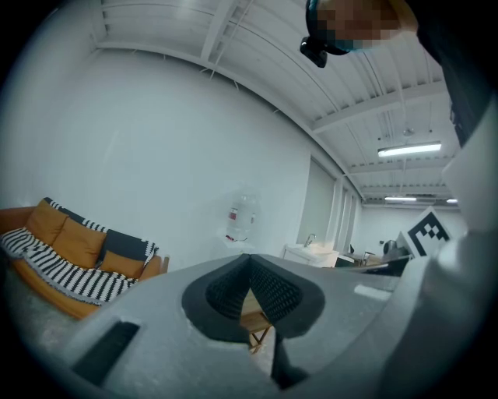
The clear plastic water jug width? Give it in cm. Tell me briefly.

Roughly 25.0 cm.

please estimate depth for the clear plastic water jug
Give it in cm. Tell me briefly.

Maybe 106.5 cm.

